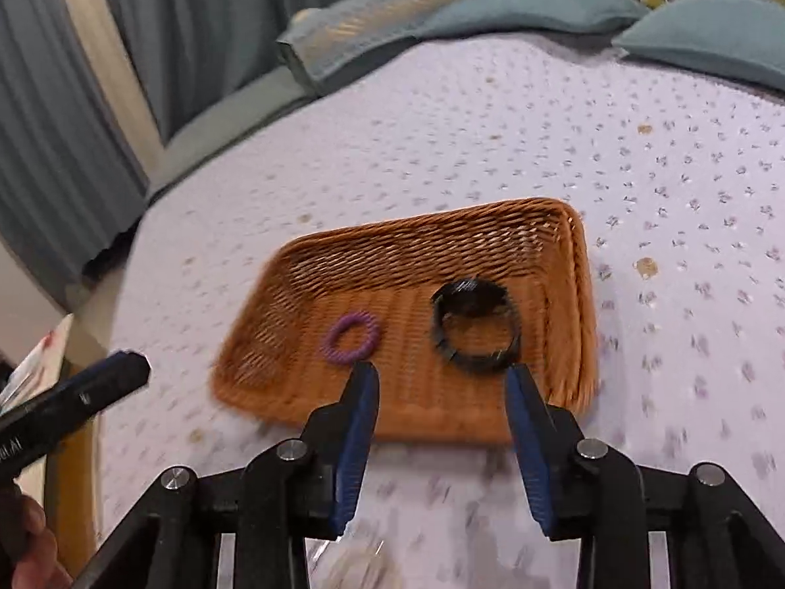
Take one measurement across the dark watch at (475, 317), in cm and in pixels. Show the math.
Actual size ≈ 6.5 cm
Opposite edges: (475, 278), (475, 373)
Size in pixels = 373 - 278 = 95 px
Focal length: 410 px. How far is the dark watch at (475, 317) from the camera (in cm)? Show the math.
Distance = focal length · actual size / size in pixels = 410 · 6.5 / 95 = 28.1 cm
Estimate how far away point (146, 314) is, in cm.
49.6
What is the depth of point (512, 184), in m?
0.45
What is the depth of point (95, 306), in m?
1.70
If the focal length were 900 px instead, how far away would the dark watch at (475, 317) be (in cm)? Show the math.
Distance = focal length · actual size / size in pixels = 900 · 6.5 / 95 = 61.6 cm
